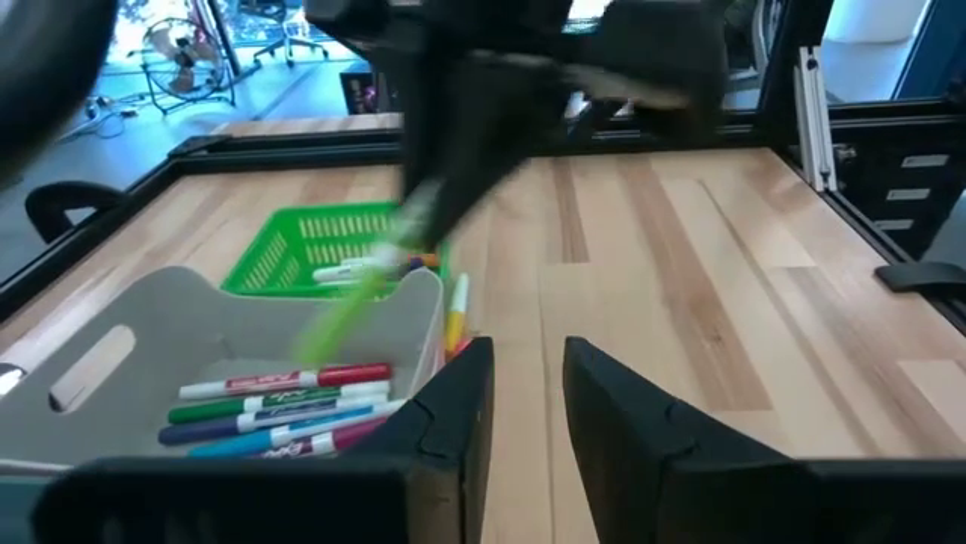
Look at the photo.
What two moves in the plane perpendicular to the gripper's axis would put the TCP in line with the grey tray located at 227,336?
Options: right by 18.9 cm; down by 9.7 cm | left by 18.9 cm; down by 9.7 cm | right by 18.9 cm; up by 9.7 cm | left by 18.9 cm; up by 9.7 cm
left by 18.9 cm; down by 9.7 cm
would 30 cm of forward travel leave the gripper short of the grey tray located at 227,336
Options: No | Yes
No
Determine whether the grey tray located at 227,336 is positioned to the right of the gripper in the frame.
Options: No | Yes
No
